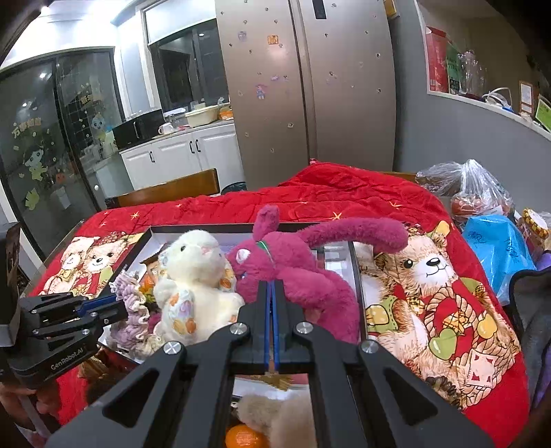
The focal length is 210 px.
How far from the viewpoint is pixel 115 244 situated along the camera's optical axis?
35.6 centimetres

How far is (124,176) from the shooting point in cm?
185.3

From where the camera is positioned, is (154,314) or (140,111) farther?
(140,111)

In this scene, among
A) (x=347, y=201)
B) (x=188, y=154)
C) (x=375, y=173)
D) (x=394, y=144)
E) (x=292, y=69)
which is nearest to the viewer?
(x=347, y=201)

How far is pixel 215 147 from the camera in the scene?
1.529 m

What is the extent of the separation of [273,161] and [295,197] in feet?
2.707

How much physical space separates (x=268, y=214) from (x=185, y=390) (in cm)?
20.5

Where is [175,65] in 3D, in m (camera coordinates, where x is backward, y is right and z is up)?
(-1.477, -0.950, 1.651)

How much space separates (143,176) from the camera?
1743mm

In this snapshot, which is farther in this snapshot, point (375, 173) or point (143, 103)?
point (143, 103)

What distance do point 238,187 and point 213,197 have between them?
3.761 feet

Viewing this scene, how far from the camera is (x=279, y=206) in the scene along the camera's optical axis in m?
0.380

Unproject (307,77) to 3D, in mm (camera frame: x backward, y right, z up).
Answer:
(-837, 183, 759)

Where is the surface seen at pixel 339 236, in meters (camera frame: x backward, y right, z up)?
(-0.228, 0.076, -0.006)

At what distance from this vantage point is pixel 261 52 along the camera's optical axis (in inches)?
30.50

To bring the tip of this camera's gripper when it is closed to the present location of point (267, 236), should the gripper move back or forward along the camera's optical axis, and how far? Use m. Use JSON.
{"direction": "forward", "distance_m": 0.087}

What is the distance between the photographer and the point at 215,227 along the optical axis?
29.8 cm

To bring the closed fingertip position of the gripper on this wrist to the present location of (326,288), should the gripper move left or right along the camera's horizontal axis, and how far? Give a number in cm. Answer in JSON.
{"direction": "right", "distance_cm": 4.1}

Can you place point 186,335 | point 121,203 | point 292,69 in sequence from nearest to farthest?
point 186,335, point 121,203, point 292,69

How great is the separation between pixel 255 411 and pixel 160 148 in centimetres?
192.0

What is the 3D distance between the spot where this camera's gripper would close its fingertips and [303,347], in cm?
5.9

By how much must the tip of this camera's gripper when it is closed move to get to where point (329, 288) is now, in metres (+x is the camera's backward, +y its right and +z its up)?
(-0.020, 0.043, -0.006)

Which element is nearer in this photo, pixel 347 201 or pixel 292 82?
pixel 347 201

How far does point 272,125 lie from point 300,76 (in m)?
0.310

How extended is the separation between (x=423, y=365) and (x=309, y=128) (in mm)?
1104

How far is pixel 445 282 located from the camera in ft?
0.576

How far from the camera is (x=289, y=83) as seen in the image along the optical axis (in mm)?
869
